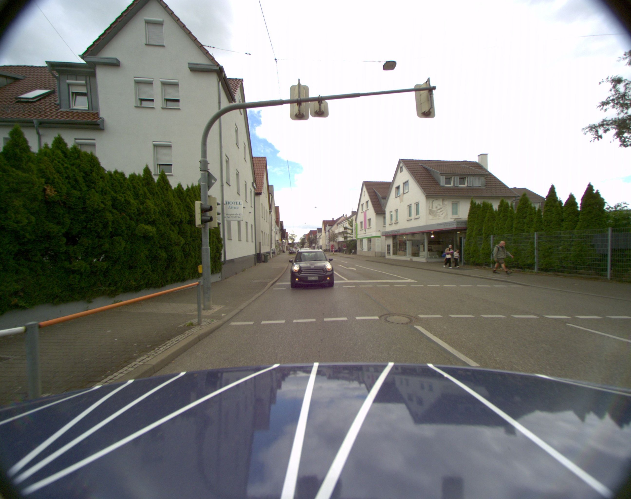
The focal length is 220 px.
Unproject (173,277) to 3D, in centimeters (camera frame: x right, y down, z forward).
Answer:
(-471, 83, 729)

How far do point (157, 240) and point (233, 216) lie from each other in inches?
180

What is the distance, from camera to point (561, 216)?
1071cm

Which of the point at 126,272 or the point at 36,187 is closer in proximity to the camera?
the point at 36,187

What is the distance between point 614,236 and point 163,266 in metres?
19.0

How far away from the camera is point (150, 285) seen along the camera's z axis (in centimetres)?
647

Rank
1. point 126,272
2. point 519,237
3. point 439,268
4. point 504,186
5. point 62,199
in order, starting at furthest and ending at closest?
point 504,186 → point 439,268 → point 519,237 → point 126,272 → point 62,199

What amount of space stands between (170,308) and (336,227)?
69914 millimetres

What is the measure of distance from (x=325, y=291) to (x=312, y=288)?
83cm

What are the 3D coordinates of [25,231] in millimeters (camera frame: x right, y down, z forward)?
(-5116, -357, 3899)

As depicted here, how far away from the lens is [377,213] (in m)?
33.0

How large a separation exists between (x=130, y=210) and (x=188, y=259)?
8.25 feet

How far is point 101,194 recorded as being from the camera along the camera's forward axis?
5.10m

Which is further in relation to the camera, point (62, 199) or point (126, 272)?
point (126, 272)

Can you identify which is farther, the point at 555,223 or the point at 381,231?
the point at 381,231

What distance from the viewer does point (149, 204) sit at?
633 centimetres

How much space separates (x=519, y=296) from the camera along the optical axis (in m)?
7.76

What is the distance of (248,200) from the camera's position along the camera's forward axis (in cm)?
1701

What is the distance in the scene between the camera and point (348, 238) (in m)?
60.5

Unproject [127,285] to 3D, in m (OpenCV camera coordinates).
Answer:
(-4.97, 0.87, 5.81)

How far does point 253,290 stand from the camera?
9057mm

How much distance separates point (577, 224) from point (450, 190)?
473 inches

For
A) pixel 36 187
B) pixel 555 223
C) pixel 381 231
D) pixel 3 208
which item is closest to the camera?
pixel 3 208
